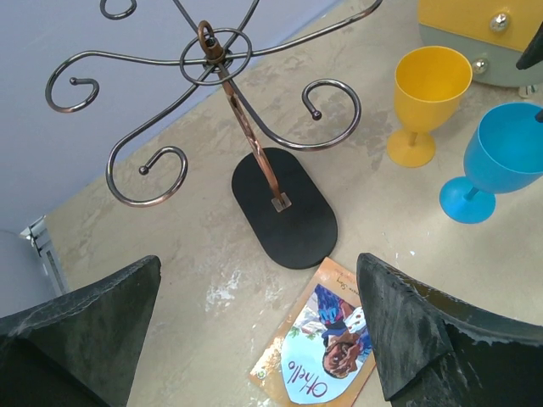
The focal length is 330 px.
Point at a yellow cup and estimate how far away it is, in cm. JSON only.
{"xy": [434, 74], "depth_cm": 42.0}
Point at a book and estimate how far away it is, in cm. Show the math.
Position in the image: (317, 360)
Endpoints: (285, 318), (370, 373)
Size in pixels = sqrt((370 - 285)^2 + (373 - 318)^2) = 101 px
True size ≈ 13.0 cm
Depth = focal length * true size / size in pixels = 330 * 13.0 / 101 = 42.5 cm
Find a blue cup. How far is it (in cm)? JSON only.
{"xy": [504, 152], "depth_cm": 39.4}
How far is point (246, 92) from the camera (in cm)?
64.6
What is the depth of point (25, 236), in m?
0.649
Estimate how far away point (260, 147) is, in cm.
36.9
